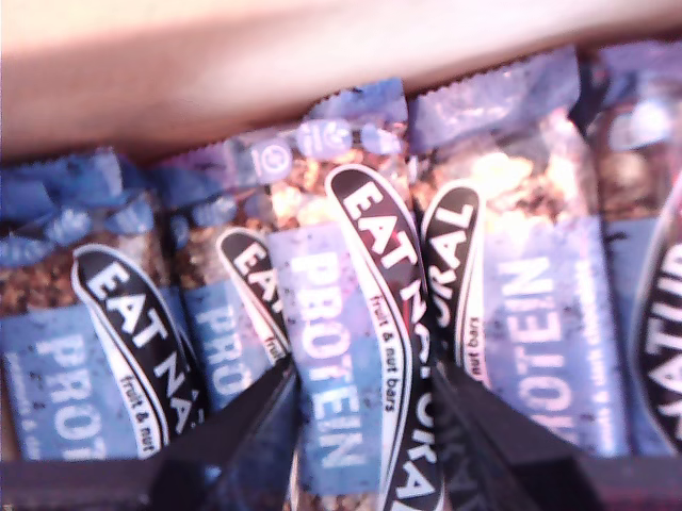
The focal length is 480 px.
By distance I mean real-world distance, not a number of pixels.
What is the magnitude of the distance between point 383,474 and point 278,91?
93 mm

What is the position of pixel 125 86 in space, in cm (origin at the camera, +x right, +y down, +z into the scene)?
(-3.9, -3.1, 8.5)

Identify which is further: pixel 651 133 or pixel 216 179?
pixel 216 179

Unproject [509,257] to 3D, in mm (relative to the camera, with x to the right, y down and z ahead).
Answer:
(36, -1, 109)

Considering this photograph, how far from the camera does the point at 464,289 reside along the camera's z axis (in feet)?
0.372

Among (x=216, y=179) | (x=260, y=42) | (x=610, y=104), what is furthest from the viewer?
(x=216, y=179)

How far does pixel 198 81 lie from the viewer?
0.090 metres

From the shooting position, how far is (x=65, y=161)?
0.111 meters

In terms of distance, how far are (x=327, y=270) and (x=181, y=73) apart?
52mm

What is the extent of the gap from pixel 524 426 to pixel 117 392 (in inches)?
3.53

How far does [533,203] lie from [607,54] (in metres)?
0.035

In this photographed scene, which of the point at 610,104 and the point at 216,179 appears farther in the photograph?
the point at 216,179

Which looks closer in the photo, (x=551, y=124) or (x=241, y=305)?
(x=551, y=124)

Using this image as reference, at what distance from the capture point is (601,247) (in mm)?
105

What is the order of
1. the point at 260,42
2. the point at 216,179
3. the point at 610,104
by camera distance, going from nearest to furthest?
the point at 260,42, the point at 610,104, the point at 216,179

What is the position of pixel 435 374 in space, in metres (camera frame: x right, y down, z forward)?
(0.021, 0.027, 0.114)

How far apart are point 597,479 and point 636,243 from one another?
66mm

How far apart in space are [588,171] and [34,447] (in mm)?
141

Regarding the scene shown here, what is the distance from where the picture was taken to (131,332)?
0.377 feet

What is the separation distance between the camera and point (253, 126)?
0.399 feet

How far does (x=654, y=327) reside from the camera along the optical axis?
103mm

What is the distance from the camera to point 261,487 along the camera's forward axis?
0.302 feet

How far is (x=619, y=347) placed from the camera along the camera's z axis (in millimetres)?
106
